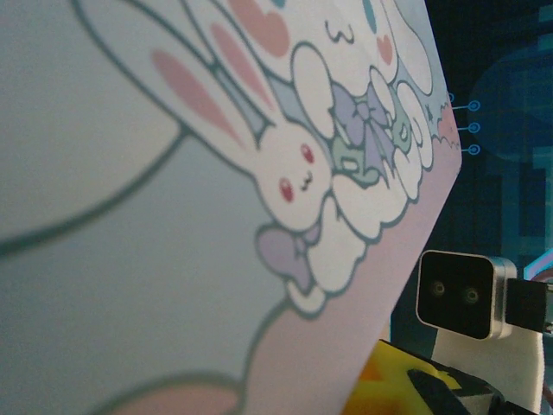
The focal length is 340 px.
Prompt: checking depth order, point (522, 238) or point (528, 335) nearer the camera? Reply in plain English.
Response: Point (528, 335) is closer to the camera.

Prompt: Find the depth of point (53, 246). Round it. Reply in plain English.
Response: 2 cm from the camera.

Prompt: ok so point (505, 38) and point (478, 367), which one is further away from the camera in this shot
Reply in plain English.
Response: Point (505, 38) is further away.

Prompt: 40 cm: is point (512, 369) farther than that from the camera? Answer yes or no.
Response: No.

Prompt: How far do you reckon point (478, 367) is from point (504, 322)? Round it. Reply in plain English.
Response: The distance is about 3 cm.

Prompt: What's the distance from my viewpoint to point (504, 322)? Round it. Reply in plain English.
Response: The depth is 16 cm.

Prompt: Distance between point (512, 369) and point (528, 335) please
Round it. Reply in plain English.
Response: roughly 2 cm

